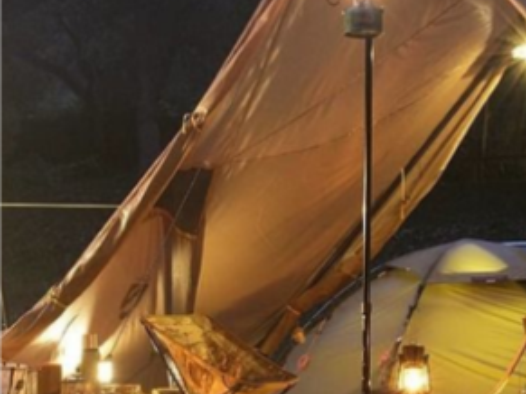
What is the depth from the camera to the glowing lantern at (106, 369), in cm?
819.5
